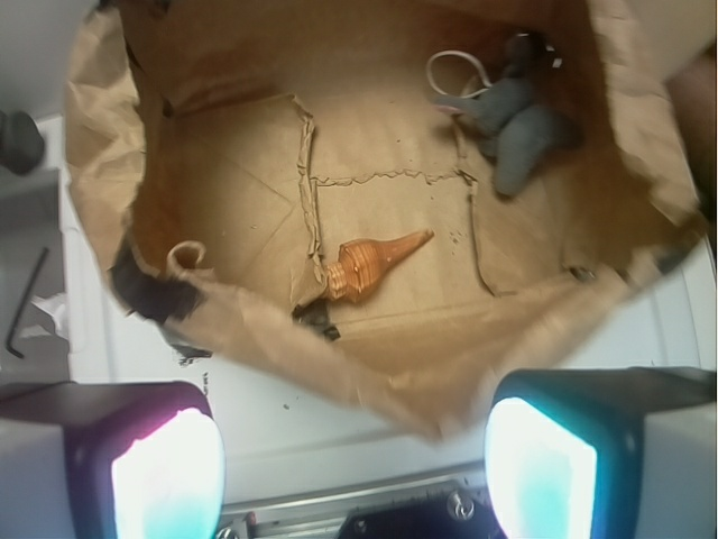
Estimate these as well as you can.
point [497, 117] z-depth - 22.4 centimeters
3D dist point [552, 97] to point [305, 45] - 16.6 centimeters
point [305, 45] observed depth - 24.3 centimeters
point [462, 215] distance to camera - 25.3 centimeters
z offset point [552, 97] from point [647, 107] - 9.7 centimeters
